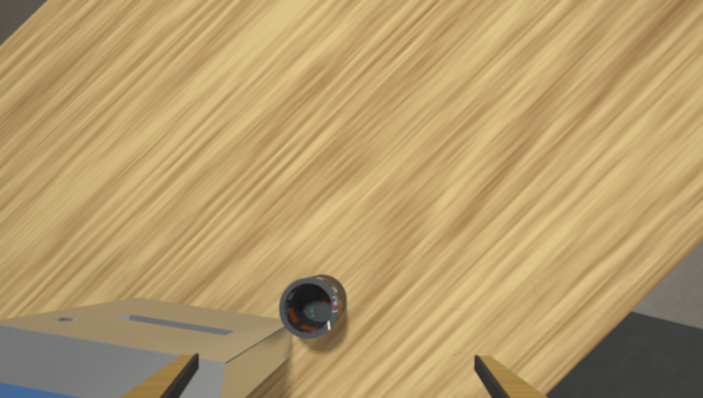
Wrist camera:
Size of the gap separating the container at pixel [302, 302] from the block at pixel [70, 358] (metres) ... 0.008
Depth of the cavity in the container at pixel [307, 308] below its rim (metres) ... 0.045
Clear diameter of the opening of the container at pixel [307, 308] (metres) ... 0.031
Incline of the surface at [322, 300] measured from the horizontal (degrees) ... 0
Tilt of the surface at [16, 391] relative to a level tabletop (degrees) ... 0
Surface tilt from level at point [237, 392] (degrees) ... 90
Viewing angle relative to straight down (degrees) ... 10
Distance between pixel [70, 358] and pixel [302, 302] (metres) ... 0.149
